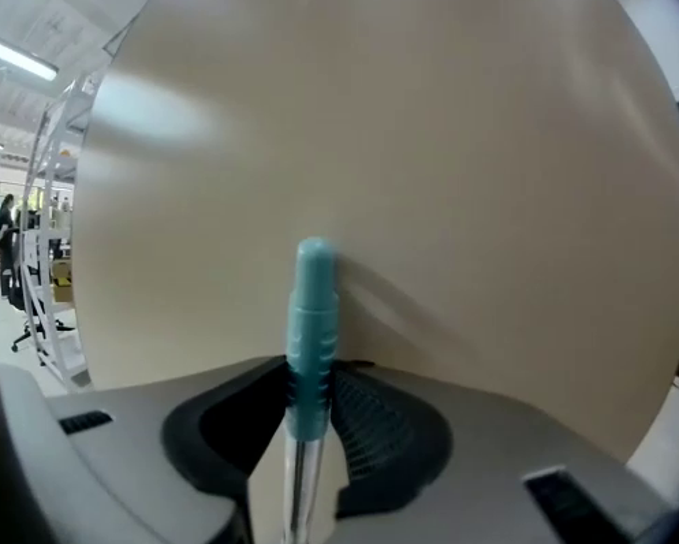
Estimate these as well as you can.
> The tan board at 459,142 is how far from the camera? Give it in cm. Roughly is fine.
10
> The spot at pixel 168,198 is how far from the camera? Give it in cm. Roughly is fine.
12
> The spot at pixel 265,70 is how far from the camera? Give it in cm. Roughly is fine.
11
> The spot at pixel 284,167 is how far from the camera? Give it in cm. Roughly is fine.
11
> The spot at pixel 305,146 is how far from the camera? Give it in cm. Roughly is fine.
11
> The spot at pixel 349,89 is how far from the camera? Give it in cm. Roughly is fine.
10
